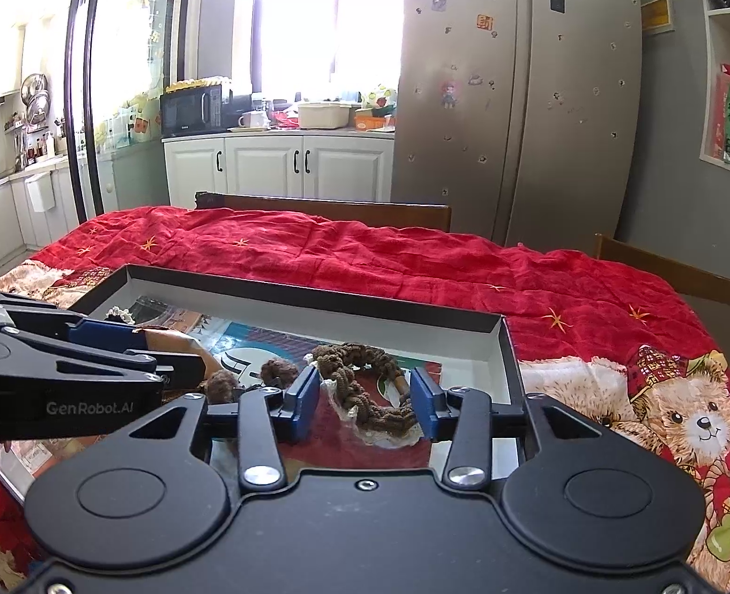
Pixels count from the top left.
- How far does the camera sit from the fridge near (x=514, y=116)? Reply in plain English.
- 98.5 cm.
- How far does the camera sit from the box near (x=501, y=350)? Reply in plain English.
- 20.6 cm.
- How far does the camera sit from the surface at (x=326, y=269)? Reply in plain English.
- 33.3 cm.
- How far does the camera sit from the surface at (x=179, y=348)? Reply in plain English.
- 18.5 cm.
